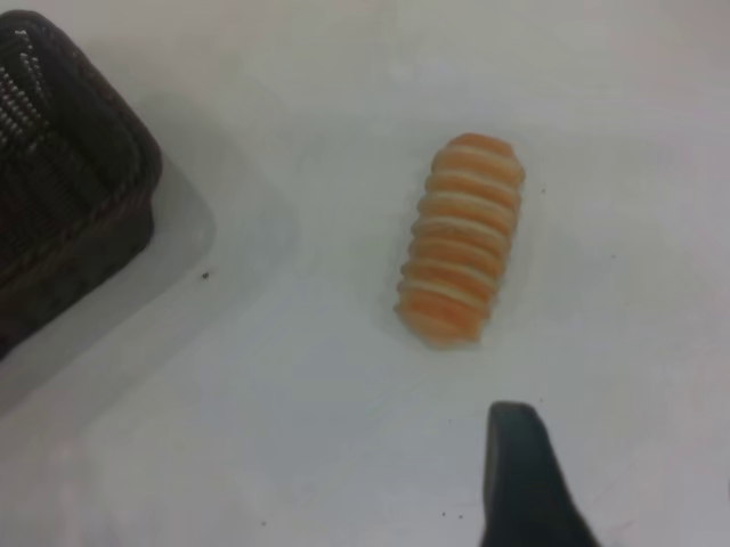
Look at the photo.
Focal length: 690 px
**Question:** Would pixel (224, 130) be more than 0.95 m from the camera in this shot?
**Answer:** Nope

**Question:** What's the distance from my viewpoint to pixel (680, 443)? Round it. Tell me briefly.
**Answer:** Estimated at 0.39 m.

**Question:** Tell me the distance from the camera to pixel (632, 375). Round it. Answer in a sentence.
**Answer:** It's 0.41 m away.

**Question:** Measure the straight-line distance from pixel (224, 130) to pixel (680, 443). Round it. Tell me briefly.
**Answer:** Around 0.38 m.

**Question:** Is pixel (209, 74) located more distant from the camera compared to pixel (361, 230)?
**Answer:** Yep

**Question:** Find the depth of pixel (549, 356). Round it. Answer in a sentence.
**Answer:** It's about 0.43 m away.

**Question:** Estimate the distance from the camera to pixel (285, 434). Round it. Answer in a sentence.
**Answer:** It's about 0.43 m away.

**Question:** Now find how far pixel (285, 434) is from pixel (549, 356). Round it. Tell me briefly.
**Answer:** Straight line: 0.17 m.

